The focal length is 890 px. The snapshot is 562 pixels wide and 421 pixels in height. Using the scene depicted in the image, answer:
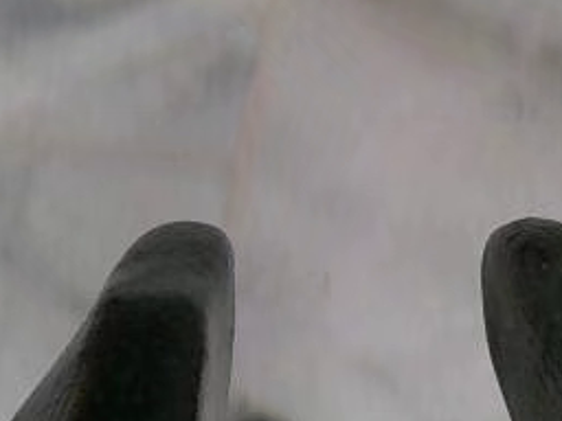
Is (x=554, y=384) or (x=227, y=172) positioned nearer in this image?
(x=554, y=384)

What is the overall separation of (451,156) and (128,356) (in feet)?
2.128

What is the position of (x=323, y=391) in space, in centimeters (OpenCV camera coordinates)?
(3.0, 13.1, 65.5)

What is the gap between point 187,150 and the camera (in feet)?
2.170

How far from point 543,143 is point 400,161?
0.122 meters

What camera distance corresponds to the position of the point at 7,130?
2.173ft

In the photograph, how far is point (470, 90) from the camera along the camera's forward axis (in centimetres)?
70.5

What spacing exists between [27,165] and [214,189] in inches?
5.58

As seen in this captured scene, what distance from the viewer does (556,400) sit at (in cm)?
7.9

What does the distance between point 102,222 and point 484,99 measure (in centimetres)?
30.9

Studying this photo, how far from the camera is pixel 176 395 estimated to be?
0.205 ft

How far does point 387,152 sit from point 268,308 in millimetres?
144

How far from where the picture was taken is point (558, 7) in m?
0.710

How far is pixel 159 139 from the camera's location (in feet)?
2.173

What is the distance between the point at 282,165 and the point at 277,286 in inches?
3.50

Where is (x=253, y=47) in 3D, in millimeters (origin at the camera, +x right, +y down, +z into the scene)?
(-22, -123, 667)

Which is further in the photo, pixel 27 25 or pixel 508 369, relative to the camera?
pixel 27 25

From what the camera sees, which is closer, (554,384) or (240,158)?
(554,384)

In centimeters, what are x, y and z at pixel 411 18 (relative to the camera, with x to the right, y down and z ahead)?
(10.1, -15.1, 70.9)

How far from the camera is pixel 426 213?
26.30 inches

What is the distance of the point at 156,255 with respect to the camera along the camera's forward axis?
0.079m
